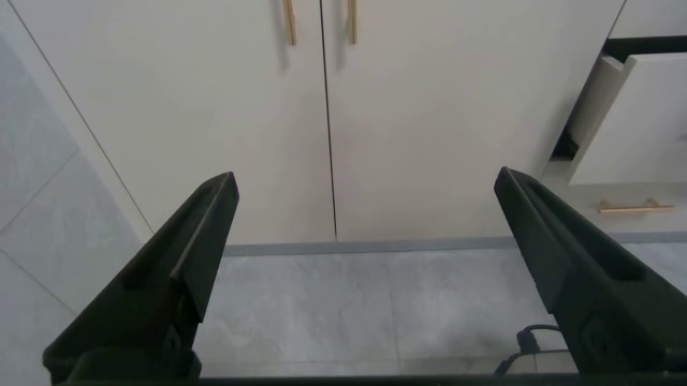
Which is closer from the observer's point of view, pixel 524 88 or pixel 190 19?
pixel 190 19

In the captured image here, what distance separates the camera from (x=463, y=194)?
69.1 centimetres

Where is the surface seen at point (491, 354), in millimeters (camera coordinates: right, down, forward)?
(310, 320, 703)

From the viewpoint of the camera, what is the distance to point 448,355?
70.4cm

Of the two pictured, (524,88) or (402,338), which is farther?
(402,338)

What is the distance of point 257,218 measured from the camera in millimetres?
727

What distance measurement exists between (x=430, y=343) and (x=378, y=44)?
586 mm

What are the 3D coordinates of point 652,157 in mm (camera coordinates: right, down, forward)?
(492, -65, 535)

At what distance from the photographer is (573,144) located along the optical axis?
59.5 centimetres

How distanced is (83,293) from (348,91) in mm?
569

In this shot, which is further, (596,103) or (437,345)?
(437,345)

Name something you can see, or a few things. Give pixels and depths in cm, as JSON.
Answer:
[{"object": "cupboard doors", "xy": [430, 118], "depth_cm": 56.9}]

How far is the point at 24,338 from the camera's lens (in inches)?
19.67

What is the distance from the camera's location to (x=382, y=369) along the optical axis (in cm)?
69.3

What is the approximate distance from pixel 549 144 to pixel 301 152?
1.439ft

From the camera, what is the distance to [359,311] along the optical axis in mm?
773

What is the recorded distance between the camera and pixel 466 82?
525 millimetres

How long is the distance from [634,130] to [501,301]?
44.0 cm
